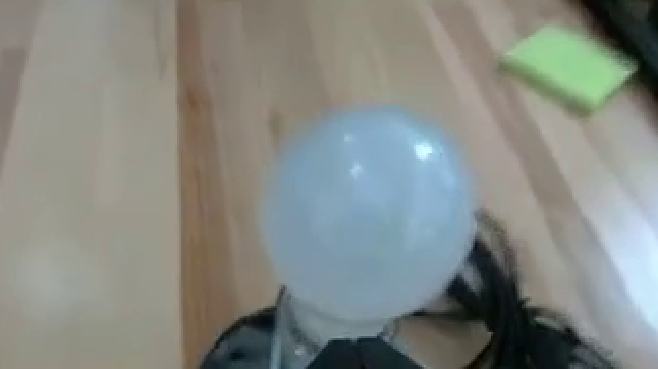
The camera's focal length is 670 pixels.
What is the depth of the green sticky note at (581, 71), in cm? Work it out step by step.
True size: about 7.4 cm
Endpoints: (524, 40), (615, 90)
Apparent size = sqrt((615 - 524)^2 + (90 - 40)^2) = 104 px
Distance = focal length * true size / apparent size = 670 * 7.4 / 104 = 47.7 cm
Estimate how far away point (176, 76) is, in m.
0.412
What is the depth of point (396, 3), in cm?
50.8
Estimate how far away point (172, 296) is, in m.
0.306
